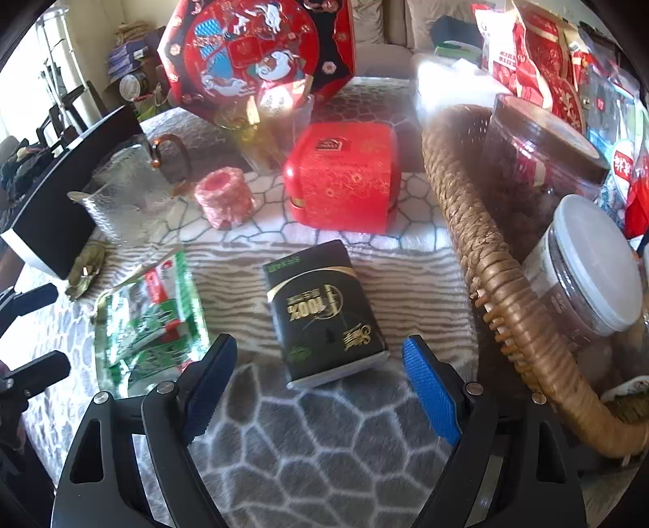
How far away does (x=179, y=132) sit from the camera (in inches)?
15.93

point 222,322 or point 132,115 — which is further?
point 132,115

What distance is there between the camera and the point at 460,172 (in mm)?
110

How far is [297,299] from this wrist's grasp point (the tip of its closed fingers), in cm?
2.5

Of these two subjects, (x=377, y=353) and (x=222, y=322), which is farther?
(x=222, y=322)

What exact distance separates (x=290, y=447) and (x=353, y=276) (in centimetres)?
10.7

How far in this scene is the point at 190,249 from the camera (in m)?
0.209

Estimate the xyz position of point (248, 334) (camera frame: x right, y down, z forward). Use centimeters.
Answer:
(-4.8, 4.3, 15.8)

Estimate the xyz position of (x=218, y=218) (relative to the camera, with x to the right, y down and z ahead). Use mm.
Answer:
(-89, -45, 202)

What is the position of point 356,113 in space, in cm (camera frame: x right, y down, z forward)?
(5.6, -24.2, 32.9)

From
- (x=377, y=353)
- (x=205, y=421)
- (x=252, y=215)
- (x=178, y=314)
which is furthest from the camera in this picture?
(x=252, y=215)

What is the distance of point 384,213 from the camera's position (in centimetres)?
16.5

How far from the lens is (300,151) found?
161 mm

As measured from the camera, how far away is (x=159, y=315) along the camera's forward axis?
0.142 meters

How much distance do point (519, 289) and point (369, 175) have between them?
0.108 m

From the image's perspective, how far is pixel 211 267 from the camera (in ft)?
0.634

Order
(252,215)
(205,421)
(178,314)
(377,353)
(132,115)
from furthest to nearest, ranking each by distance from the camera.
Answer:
1. (132,115)
2. (252,215)
3. (178,314)
4. (377,353)
5. (205,421)

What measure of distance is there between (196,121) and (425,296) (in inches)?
21.36

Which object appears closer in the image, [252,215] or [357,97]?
[252,215]

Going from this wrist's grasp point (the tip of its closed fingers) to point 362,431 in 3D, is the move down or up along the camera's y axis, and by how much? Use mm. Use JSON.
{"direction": "down", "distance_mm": 55}

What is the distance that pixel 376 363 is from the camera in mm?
124

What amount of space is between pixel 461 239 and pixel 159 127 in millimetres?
706

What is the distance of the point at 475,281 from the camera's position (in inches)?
4.78

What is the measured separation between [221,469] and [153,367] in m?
0.078

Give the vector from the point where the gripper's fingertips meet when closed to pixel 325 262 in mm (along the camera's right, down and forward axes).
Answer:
(2, -41, 17)

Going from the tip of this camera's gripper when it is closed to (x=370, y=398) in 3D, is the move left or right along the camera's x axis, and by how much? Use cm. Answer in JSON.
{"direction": "right", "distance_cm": 2.8}

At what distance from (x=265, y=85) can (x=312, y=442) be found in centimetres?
32.3
